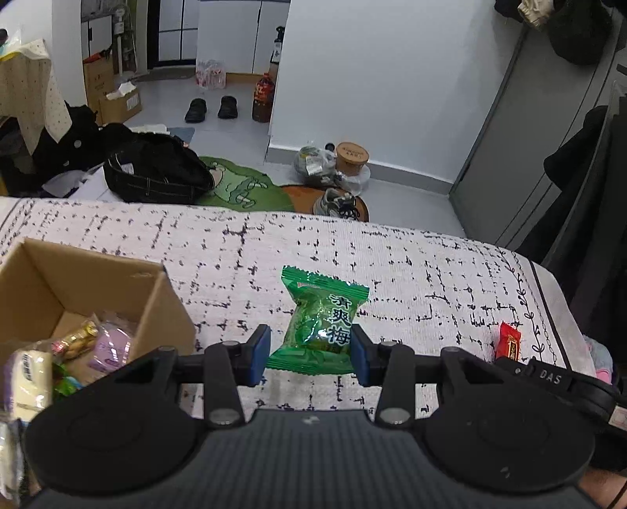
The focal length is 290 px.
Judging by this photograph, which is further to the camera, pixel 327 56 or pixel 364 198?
pixel 364 198

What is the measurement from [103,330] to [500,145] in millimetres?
1339

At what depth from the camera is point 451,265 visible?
31.9cm

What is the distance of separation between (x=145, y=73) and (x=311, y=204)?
245.8 centimetres

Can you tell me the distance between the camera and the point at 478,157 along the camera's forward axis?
1.11 meters

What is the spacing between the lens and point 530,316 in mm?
275

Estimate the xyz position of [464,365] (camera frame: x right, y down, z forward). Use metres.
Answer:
(0.052, 0.035, 0.084)

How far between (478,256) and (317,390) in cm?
26.6

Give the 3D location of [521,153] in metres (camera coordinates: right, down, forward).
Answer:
(0.799, -0.409, 0.831)

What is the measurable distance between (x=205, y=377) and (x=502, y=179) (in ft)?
4.07

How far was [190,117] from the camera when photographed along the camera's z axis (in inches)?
54.73

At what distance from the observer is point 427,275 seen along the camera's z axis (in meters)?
0.30

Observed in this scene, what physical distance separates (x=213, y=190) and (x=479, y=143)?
1.18 metres

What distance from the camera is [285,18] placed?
5.150 ft

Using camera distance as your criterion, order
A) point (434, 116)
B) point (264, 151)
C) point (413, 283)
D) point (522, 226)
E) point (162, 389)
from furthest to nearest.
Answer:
1. point (264, 151)
2. point (434, 116)
3. point (522, 226)
4. point (413, 283)
5. point (162, 389)

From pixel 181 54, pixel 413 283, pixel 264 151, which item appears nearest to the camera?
pixel 413 283

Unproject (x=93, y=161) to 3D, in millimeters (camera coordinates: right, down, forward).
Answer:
(-910, -425, 923)

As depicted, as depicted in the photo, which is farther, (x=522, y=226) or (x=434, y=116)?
(x=434, y=116)

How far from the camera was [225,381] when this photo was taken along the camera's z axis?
0.07 meters

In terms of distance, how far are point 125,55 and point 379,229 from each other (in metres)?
3.06

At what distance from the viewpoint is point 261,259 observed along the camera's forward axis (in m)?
0.29

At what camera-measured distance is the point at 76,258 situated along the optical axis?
0.16 meters

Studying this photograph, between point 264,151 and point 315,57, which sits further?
point 264,151
